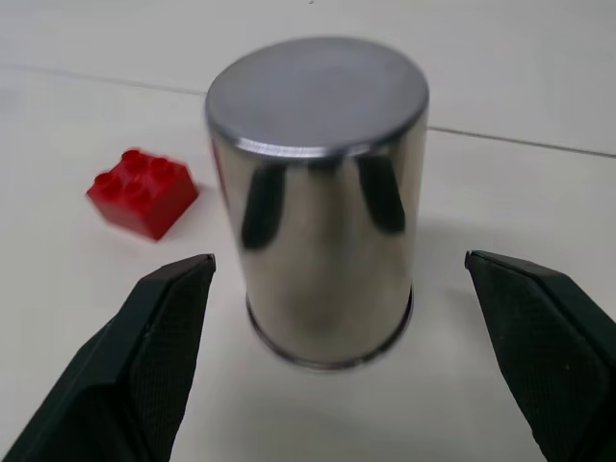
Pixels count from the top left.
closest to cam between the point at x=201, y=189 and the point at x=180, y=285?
point at x=180, y=285
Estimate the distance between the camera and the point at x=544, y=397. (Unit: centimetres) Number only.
7.0
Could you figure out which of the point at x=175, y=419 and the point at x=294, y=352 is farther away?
point at x=294, y=352
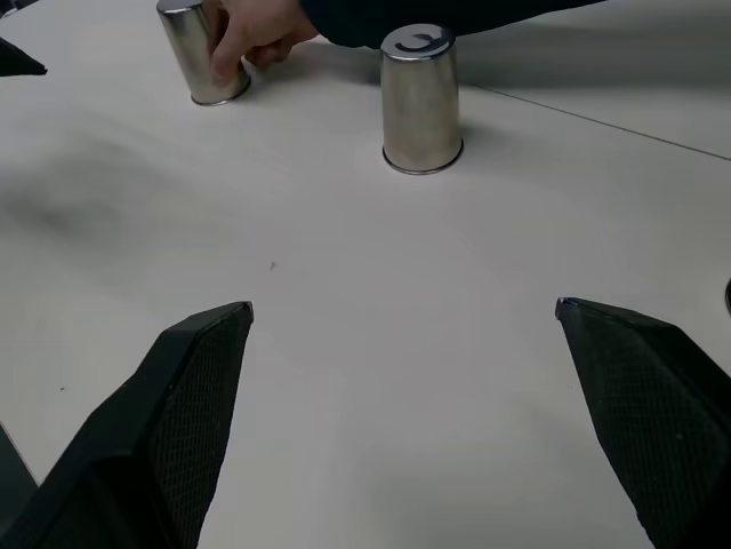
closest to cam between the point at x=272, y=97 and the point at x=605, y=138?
point at x=605, y=138
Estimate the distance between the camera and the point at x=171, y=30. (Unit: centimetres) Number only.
36.6
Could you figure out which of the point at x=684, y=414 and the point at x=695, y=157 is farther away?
point at x=695, y=157
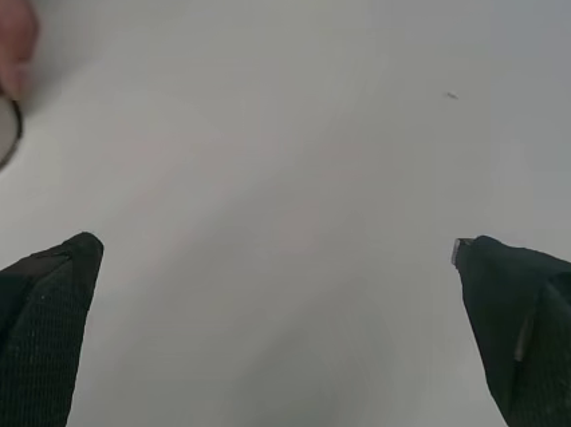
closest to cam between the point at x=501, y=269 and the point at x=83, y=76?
point at x=501, y=269
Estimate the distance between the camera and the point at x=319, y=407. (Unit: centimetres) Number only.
17.9
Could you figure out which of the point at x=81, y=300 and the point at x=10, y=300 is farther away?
point at x=81, y=300
